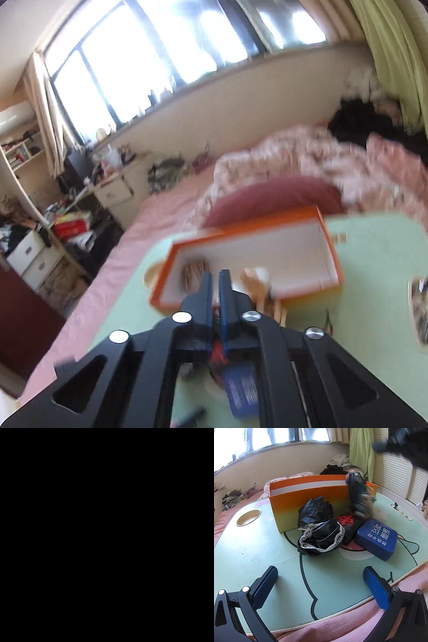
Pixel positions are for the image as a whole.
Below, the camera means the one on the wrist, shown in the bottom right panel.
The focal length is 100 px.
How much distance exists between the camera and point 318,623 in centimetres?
6.9

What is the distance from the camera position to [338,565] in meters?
0.124

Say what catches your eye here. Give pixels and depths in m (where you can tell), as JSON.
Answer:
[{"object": "black lace-trimmed bag", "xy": [320, 538]}, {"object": "pink bed", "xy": [337, 629]}, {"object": "green lap table", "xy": [238, 556], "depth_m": 0.126}, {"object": "red character", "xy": [346, 522], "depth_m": 0.147}, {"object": "blue tin", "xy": [376, 537], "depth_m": 0.132}, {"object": "blurred dark toy", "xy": [358, 494], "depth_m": 0.147}]

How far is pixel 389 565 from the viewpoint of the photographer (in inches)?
4.72

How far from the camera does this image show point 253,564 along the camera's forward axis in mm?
119

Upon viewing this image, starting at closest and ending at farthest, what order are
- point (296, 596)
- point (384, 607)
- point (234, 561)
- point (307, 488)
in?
point (384, 607) < point (296, 596) < point (234, 561) < point (307, 488)

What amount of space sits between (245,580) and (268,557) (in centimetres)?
4.9

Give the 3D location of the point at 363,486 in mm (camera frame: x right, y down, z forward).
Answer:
(69, -79, 141)

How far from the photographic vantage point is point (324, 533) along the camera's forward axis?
0.384 feet

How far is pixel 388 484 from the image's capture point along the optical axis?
79.0 centimetres

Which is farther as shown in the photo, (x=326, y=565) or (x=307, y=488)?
(x=307, y=488)

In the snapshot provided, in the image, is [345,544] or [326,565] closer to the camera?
[326,565]

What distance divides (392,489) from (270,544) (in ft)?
3.699

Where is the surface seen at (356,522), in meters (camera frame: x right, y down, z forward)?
(0.057, -0.021, 0.153)

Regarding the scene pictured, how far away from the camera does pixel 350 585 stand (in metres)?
0.103

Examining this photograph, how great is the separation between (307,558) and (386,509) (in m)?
0.278

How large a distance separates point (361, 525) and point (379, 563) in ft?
0.226

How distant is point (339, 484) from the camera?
10.65 inches
